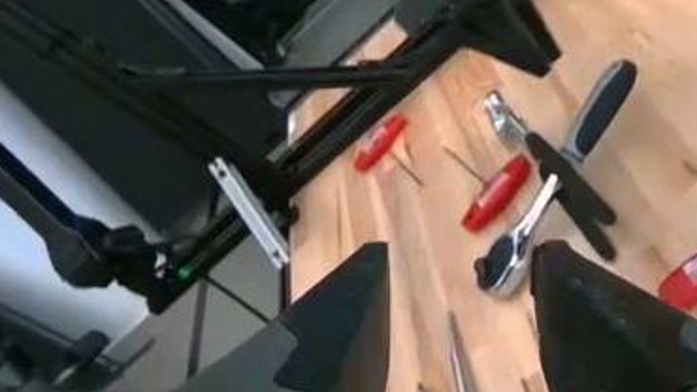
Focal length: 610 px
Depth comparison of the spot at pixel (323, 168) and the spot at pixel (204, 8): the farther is the spot at pixel (204, 8).
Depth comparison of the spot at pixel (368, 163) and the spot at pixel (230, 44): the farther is the spot at pixel (230, 44).
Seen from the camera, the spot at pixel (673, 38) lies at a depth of 18 inches.
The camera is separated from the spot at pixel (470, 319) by 18 inches.
